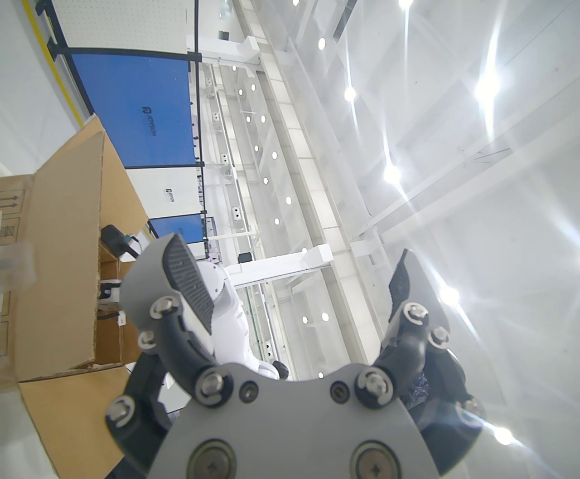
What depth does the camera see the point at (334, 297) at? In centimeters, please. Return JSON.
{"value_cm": 862}
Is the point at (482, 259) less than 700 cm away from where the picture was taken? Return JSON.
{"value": true}
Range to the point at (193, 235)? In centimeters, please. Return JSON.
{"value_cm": 486}
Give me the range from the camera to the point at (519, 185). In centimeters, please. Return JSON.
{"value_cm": 378}
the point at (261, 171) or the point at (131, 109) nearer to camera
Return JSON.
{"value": "point at (131, 109)"}
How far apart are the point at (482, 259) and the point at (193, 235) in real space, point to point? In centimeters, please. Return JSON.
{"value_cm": 645}
